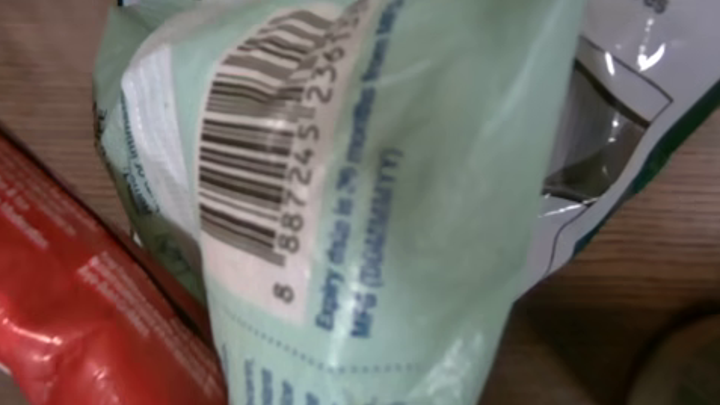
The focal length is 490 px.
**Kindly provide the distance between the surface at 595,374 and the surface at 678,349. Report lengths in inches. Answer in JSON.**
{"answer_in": 1.1}

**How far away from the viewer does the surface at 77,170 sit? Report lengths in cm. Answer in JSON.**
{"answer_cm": 15.6}

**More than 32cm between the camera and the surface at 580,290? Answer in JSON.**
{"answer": false}

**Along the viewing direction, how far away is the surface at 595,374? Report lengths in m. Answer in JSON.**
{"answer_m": 0.171}

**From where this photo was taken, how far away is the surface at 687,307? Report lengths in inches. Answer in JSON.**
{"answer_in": 6.5}

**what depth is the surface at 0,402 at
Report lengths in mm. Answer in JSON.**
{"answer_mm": 176}

